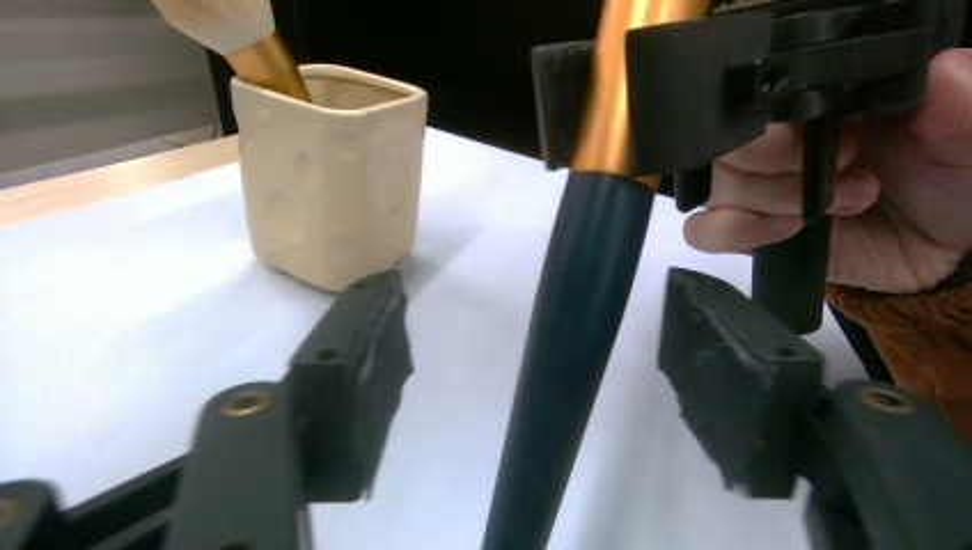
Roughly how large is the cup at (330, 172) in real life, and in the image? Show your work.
True size ≈ 13.7 cm
Opposite edges: (330, 65), (330, 289)
Size in the image = 289 - 65 = 224 px
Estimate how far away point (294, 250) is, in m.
0.276
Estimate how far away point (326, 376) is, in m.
0.072
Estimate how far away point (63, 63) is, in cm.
117.0
